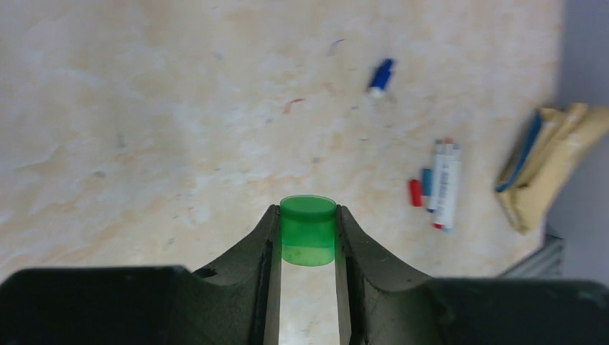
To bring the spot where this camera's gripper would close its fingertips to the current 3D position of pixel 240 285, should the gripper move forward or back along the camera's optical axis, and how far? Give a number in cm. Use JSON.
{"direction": "back", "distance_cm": 9.2}

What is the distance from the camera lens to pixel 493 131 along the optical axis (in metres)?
0.422

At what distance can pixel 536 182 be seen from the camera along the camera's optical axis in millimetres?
437

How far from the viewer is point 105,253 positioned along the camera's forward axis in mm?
214

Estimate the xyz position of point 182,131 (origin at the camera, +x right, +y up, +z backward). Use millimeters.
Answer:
(-92, 30, -225)

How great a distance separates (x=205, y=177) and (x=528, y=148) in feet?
1.459

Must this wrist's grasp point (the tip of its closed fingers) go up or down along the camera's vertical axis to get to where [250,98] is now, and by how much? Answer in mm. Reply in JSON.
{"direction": "up", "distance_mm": 78}

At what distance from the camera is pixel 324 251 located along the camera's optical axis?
143 mm

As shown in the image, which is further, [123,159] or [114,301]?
[123,159]

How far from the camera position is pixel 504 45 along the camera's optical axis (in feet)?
1.313

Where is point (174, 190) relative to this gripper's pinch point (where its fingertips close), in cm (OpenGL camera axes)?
(-10.1, 0.6, -8.0)

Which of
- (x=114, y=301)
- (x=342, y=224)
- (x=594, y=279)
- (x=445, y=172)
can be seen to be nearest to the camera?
(x=114, y=301)

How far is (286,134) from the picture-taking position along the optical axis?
0.267 metres

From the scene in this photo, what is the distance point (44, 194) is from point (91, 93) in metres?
0.069

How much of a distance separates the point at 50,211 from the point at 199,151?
3.89 inches

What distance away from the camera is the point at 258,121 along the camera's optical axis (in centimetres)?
25.3

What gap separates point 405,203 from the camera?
35.8cm

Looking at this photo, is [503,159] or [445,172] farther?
[503,159]

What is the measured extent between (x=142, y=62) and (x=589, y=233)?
2.437ft

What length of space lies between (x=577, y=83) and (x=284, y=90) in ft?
1.734

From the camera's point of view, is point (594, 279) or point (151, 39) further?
point (594, 279)

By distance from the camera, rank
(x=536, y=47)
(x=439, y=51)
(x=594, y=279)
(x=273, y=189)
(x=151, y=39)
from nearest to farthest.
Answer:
(x=151, y=39)
(x=273, y=189)
(x=439, y=51)
(x=536, y=47)
(x=594, y=279)

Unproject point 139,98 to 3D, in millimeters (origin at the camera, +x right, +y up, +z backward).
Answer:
(-114, 50, -208)

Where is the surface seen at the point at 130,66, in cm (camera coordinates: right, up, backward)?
(-11.8, 7.0, -20.2)

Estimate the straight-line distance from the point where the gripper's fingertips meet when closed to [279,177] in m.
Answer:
0.125

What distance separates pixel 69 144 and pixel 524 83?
1.746 ft

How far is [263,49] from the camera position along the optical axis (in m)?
0.244
